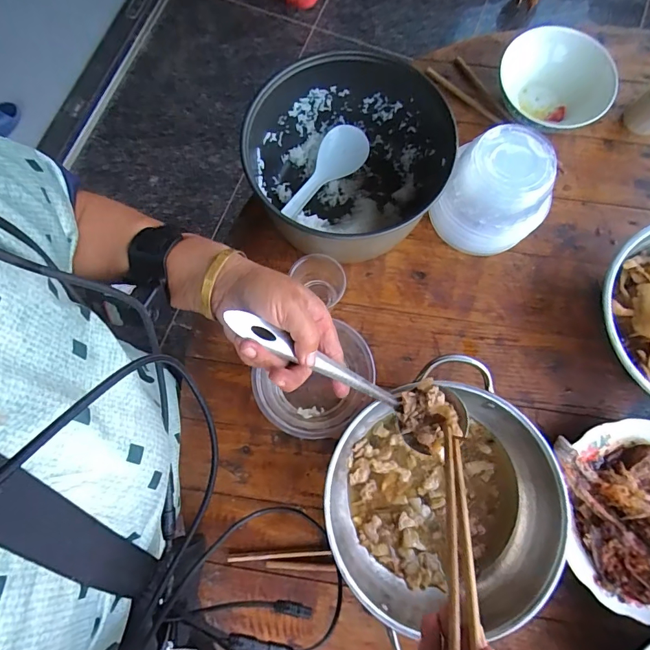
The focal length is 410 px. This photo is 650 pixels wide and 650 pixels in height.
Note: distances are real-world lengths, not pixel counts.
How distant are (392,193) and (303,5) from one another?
1438 mm

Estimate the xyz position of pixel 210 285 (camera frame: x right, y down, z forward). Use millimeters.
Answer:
(-90, -31, 323)

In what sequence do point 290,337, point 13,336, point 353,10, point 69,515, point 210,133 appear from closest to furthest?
point 13,336, point 69,515, point 290,337, point 210,133, point 353,10

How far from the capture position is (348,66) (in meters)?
0.494

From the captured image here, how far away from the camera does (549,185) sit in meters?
0.468

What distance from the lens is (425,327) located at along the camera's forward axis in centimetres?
54.1

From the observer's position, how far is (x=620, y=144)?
1.975 feet

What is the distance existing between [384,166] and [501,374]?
323mm

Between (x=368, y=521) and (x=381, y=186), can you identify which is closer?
(x=368, y=521)

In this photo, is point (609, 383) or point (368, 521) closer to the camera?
point (368, 521)

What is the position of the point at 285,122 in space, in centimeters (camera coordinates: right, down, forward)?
(-5.1, -26.3, 53.4)

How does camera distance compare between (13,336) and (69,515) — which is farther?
(69,515)

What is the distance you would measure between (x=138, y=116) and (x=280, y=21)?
586 mm

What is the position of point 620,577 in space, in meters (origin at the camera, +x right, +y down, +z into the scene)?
(0.313, 0.267, 0.445)

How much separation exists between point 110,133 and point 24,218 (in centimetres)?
132.4

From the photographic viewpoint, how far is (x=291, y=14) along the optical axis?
1.613 metres

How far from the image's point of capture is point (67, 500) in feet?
0.765

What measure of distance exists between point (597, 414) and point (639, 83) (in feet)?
1.635

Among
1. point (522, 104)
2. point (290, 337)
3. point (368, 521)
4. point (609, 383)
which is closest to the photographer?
point (290, 337)

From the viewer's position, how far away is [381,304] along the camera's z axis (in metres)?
0.548

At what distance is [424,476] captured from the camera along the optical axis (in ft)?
1.602

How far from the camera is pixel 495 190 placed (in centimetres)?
47.3

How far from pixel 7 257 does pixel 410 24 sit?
6.326 ft
